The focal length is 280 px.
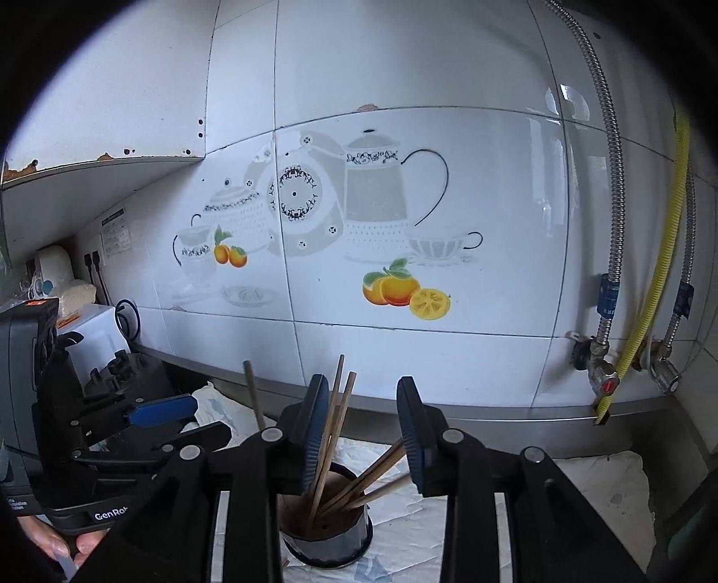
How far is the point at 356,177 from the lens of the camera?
0.874ft

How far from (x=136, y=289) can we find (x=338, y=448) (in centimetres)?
53.2

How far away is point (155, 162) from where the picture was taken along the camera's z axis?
0.773ft

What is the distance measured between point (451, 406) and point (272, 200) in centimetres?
34.4

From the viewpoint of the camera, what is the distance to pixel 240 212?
0.32m

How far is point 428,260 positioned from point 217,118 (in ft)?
1.12

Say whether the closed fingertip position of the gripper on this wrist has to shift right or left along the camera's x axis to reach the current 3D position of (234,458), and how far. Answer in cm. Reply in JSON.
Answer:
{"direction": "left", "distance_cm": 3.6}

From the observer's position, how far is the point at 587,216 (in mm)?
206

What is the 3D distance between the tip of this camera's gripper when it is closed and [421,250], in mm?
188

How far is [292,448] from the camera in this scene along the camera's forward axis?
7.0cm

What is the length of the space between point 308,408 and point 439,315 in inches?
9.27

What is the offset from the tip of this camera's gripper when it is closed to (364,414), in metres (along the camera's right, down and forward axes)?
(0.004, 0.104, 0.223)

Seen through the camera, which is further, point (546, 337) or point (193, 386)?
point (193, 386)

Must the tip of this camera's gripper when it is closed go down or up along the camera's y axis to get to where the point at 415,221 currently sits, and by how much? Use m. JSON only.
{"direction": "up", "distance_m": 0.126}

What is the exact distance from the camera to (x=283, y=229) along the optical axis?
0.31m

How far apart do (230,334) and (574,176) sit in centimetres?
50.9

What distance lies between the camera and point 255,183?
0.977ft

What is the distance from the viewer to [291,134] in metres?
0.26

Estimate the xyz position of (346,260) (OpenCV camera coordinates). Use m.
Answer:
(-0.016, -0.055, 0.305)

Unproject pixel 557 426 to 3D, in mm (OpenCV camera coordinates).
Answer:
(262, 156, 274)

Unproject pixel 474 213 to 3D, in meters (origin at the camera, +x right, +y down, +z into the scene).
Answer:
(0.113, -0.097, 0.247)

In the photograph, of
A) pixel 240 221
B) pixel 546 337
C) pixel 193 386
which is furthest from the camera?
pixel 193 386

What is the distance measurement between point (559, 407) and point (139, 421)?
18.15 inches

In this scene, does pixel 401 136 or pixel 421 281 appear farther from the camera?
pixel 421 281

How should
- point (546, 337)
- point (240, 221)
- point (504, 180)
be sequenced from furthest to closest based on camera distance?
1. point (240, 221)
2. point (546, 337)
3. point (504, 180)

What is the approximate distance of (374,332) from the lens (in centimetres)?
32.8

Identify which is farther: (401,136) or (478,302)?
(478,302)
